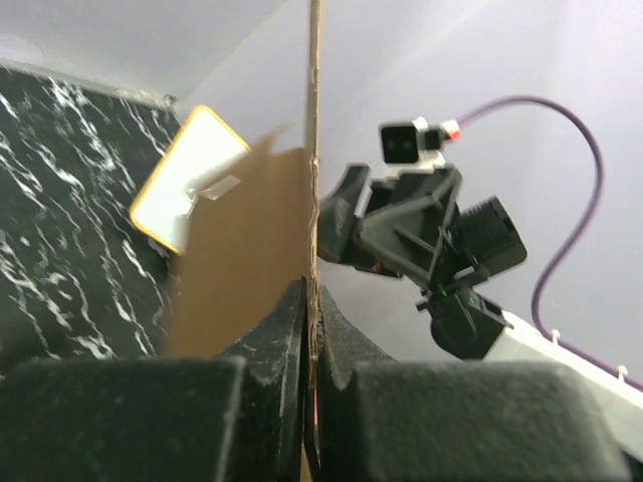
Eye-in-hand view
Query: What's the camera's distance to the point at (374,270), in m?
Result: Roughly 0.352m.
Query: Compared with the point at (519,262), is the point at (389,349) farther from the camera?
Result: Yes.
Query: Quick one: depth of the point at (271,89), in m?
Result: Roughly 0.791m.
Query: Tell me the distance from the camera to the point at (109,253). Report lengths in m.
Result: Roughly 0.479m.
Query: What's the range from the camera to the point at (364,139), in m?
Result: Roughly 0.736m.
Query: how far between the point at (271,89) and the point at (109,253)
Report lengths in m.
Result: Roughly 0.478m.
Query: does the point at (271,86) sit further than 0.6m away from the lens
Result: Yes.
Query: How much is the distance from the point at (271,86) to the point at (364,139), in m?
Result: Roughly 0.222m.
